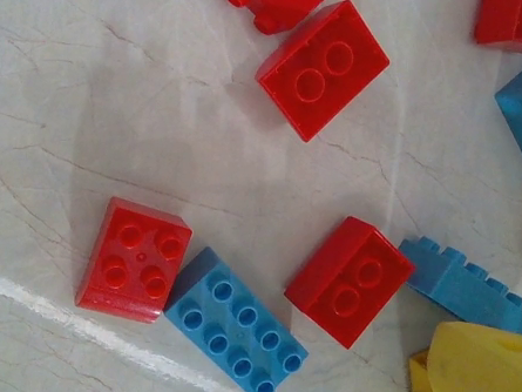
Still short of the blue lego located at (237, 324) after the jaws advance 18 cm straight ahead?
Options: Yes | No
No
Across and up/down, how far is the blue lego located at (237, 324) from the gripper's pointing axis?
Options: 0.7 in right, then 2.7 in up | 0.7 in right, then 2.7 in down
0.7 in right, then 2.7 in down
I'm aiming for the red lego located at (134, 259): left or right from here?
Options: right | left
left
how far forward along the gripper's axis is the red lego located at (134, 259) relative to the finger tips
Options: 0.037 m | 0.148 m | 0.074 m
0.074 m
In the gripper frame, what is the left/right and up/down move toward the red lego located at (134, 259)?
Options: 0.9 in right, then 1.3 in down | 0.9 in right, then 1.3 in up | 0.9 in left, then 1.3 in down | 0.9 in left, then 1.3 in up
0.9 in left, then 1.3 in down
